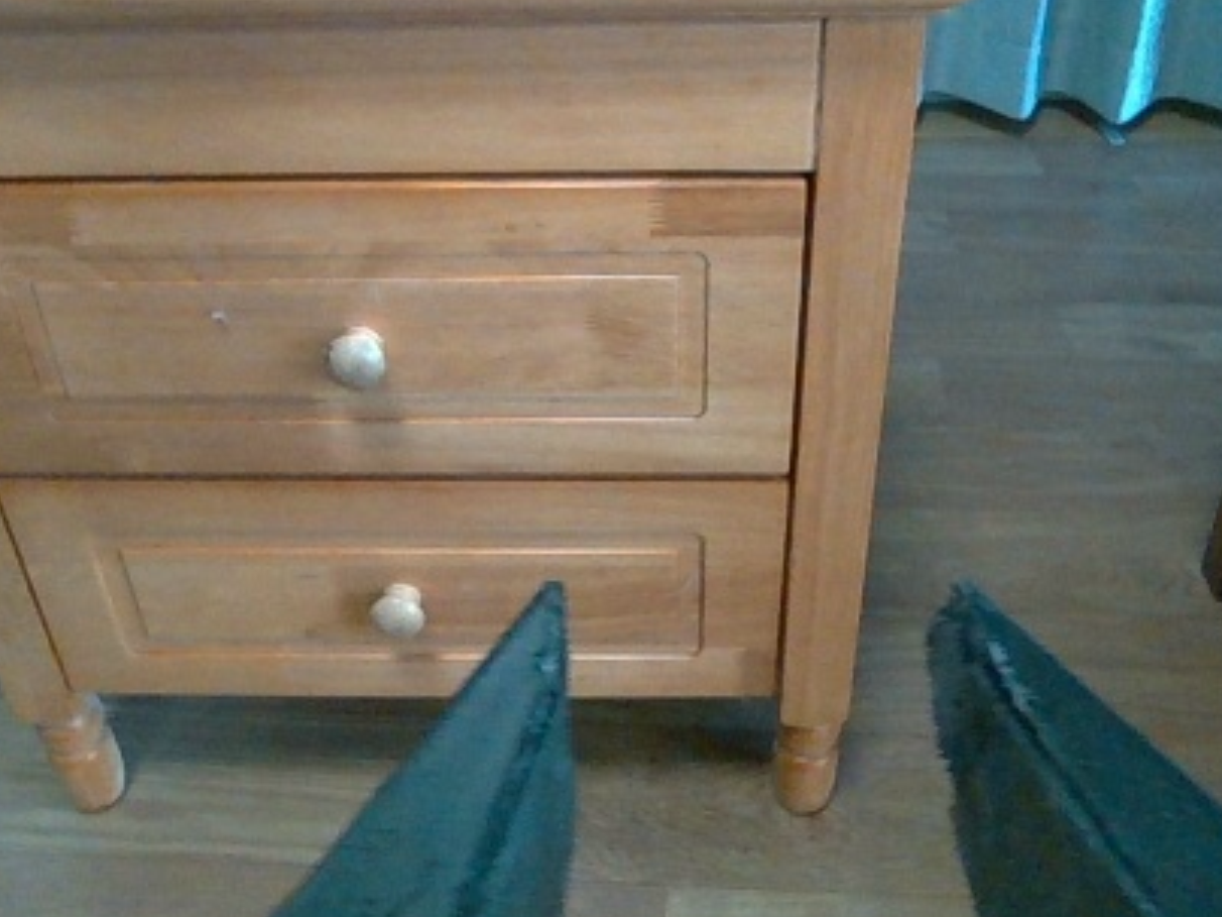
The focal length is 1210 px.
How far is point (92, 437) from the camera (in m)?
0.541
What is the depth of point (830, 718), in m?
0.633
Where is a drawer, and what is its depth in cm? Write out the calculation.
Pixel: (179, 585)
Opposite edges: (34, 586), (778, 589)
Span in pixels = √((778 - 34)² + (589 - 586)²) = 744 px
Actual span ≈ 36.7 cm
Depth = focal length × actual span / span in pixels = 1210 × 36.7 / 744 = 59.7 cm
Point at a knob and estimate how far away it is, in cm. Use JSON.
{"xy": [400, 606], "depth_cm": 57.4}
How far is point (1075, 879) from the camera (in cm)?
7.2
